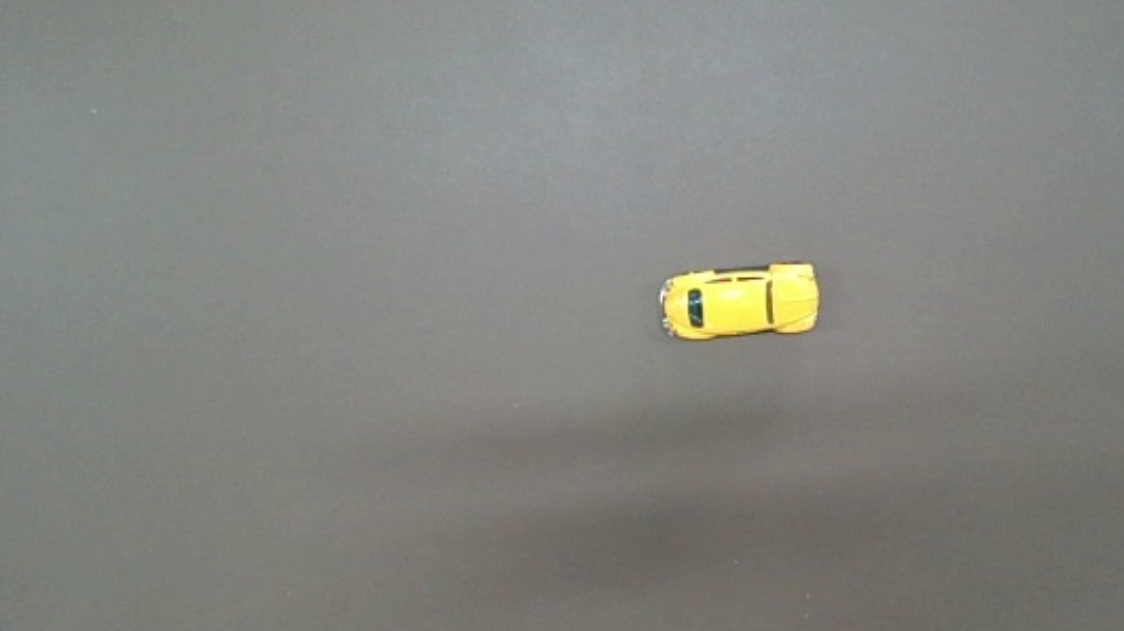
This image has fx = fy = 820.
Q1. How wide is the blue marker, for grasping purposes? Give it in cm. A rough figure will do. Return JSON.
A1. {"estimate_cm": null}

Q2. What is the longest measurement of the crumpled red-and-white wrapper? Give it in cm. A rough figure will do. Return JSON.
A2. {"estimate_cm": null}

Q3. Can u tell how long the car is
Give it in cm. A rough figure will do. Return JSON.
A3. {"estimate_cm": 11}

